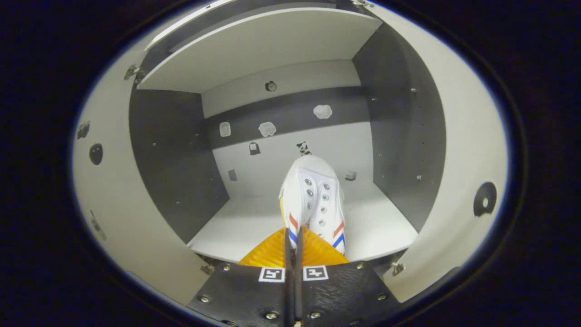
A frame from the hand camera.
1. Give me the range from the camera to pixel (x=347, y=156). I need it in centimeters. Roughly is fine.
56
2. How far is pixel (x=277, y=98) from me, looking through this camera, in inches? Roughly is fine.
20
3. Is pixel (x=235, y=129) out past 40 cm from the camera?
Yes
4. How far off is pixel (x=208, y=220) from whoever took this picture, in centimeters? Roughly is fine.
53
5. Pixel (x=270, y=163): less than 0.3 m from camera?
No
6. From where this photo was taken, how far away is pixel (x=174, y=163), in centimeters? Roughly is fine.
41
